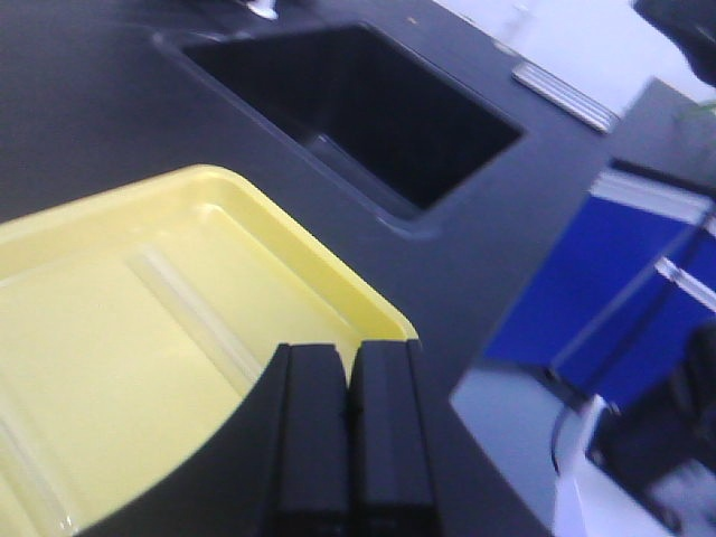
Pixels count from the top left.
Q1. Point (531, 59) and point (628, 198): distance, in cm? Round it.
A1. 42 centimeters

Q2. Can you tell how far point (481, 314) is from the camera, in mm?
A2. 560 millimeters

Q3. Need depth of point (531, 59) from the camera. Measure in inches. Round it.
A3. 53 inches

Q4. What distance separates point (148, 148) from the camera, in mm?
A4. 550 millimeters

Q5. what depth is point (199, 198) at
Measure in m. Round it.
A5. 0.50 meters

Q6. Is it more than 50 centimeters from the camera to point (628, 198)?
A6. yes

